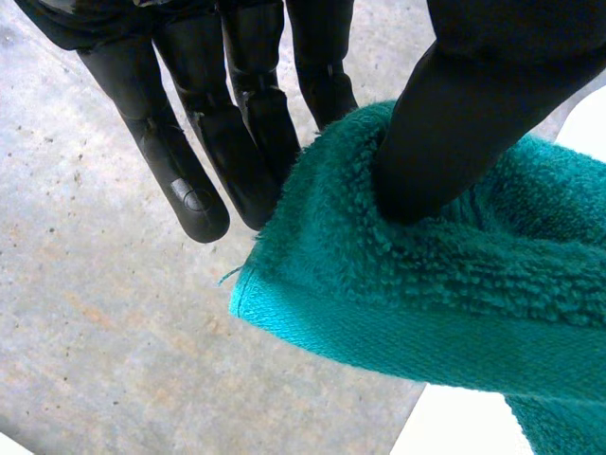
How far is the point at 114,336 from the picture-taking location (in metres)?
0.648

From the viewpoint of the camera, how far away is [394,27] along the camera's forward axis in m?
0.855

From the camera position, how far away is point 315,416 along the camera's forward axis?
68.4 centimetres

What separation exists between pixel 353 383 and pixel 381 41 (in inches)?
29.14

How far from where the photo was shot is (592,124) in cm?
77.0

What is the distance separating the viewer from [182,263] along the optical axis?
0.688 metres

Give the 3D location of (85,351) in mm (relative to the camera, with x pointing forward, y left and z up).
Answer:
(637, 377, -208)

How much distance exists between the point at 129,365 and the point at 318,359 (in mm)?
338

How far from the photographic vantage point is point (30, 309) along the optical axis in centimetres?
63.2

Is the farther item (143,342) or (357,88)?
(357,88)

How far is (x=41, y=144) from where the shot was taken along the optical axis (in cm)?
67.8

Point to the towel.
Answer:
(445, 283)

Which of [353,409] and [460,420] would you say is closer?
[460,420]

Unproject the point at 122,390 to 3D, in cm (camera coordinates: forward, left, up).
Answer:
(63.7, 31.3, -27.5)

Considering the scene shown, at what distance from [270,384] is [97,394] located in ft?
0.972

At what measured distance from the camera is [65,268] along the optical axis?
652 millimetres

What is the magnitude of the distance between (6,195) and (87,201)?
0.441 ft

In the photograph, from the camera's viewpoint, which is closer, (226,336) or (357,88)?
(226,336)
